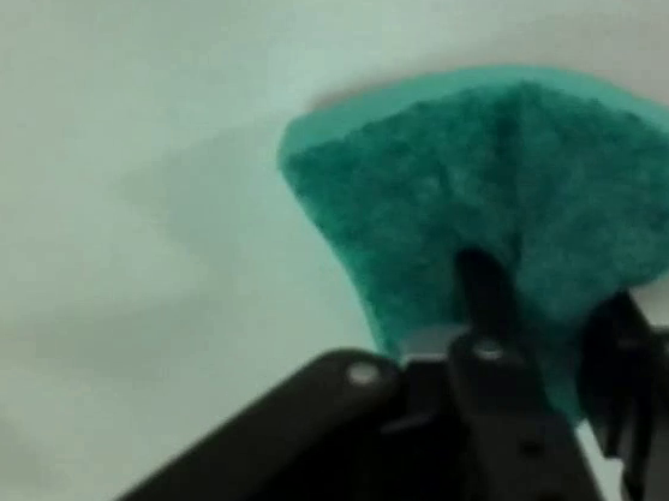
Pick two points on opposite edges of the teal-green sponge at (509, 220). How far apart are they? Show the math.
Physical size ~ 7.5 cm
Opposite edges: (281, 146), (666, 272)
Apparent size = sqrt((666 - 281)**2 + (272 - 146)**2) = 405 px
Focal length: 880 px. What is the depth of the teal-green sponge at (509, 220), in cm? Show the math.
Depth = focal length * physical size / apparent size = 880 * 7.5 / 405 = 16.3 cm
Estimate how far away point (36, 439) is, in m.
0.226
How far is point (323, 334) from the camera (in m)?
0.195
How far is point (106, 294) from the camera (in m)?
0.204
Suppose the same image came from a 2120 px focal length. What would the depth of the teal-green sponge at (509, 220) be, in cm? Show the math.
Depth = focal length * physical size / apparent size = 2120 * 7.5 / 405 = 39.3 cm
